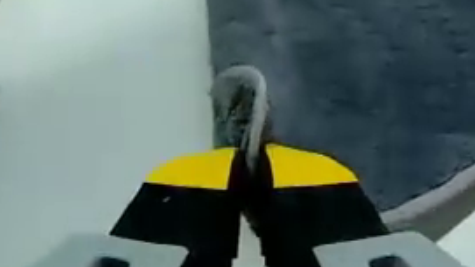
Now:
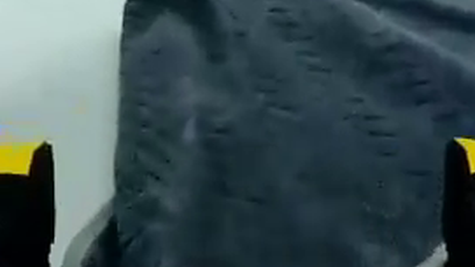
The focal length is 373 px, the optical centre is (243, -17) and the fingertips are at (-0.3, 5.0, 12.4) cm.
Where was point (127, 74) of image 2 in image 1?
[213, 11]
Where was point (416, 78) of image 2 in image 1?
out of view
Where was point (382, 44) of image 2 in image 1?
out of view
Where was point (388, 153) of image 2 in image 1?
[464, 49]
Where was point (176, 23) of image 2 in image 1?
out of view
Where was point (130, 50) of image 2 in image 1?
out of view
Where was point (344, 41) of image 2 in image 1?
out of view
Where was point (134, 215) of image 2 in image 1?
[226, 126]
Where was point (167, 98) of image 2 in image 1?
[253, 24]
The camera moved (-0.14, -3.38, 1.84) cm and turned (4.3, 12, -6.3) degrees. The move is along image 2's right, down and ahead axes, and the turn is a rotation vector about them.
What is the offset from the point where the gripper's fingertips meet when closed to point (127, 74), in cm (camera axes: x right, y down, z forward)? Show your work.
Match in image 1: (213, 11)
Lens distortion: too large to triangulate
Depth by eye: about 26.7 cm
Right of the camera: about -8.8 cm
Down from the camera: about 6.9 cm
From the fingertips = (right, down, depth) - fingertips = (-8.8, 6.9, 26.7) - (-0.3, 5.0, 12.4) = (-8.5, 1.9, 14.3) cm
Would closing now pinch that exact spot? no
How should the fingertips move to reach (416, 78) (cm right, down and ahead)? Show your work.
Match in image 1: out of view, so can't triangulate
Depth by eye: about 23.2 cm
Right of the camera: about 12.0 cm
Down from the camera: about 6.5 cm
From the fingertips = (right, down, depth) - fingertips = (12.0, 6.5, 23.2) - (-0.3, 5.0, 12.4) = (12.3, 1.5, 10.8) cm
Would closing now pinch that exact spot? no
